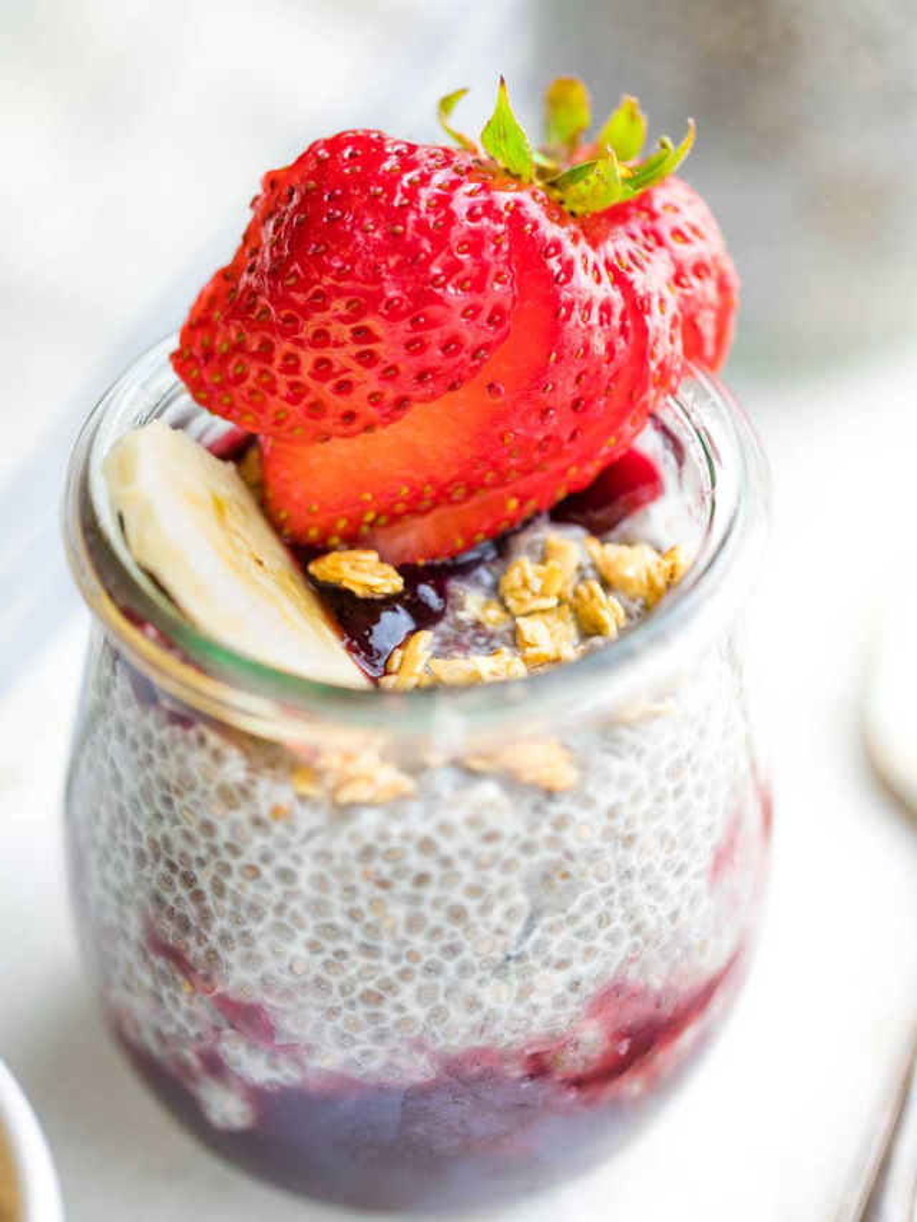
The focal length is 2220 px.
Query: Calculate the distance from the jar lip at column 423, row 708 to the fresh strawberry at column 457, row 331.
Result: ~3.7 cm.
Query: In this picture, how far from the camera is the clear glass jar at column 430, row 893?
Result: ~20.6 cm.
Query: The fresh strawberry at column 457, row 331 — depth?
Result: ~20.9 cm.
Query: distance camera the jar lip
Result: ~19.7 cm.
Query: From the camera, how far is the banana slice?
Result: ~21.3 cm.
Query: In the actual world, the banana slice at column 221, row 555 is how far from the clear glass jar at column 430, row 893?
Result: ~3.8 cm.
